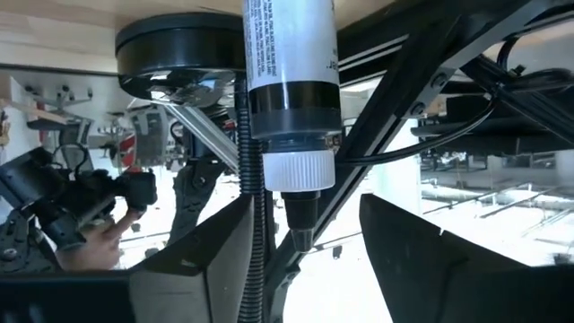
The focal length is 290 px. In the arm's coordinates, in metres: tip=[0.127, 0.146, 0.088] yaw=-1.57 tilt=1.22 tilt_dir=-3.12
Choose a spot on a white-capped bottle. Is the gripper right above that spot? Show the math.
White-capped bottle: at (289, 90)
Where the gripper would land: (310, 137)
Offset right in the image ≈ -0.007 m
Offset up in the image ≈ 0.004 m
Image right, in the arm's axes = (cos(yaw), sin(yaw)) = (cos(-1.57), sin(-1.57)) = (0.001, -1.000)
Image up, in the arm's axes = (-sin(yaw), cos(yaw)) = (1.000, 0.001)
Move = offset right · image right + offset up · image up = -0.007 · (0.001, -1.000) + 0.004 · (1.000, 0.001) = (0.004, 0.007) m
Goal = tip + move = (0.127, 0.146) + (0.004, 0.007) = (0.131, 0.153) m
Distance to move = √(0.004² + 0.007²) = 0.008 m
Lined up (within 0.02 m)? 0.008 < 0.02, so yes
